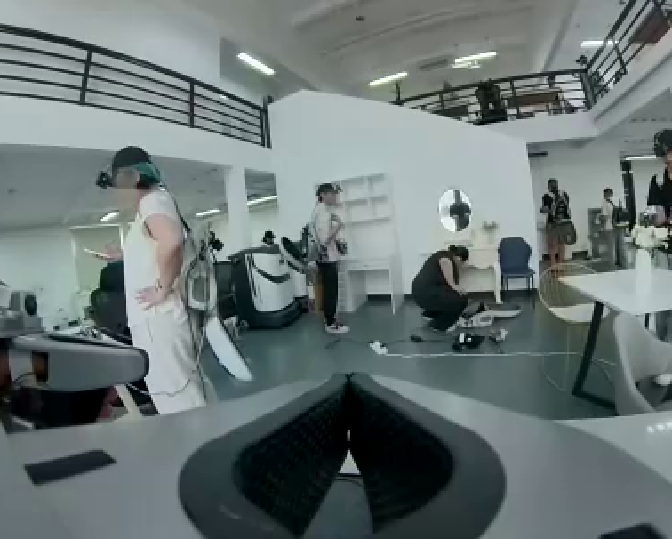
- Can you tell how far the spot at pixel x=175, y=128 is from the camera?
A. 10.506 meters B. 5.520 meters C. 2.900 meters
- C
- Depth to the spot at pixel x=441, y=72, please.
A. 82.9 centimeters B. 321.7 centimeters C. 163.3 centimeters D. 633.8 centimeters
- D
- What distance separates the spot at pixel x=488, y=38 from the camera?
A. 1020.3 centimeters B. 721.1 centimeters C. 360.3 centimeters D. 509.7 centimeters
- D
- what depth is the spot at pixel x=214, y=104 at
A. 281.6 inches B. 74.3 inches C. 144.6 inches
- C
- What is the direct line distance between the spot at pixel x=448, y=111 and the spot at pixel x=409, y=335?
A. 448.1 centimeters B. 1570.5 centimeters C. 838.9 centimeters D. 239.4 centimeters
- A
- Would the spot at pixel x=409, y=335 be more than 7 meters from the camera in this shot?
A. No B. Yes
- A
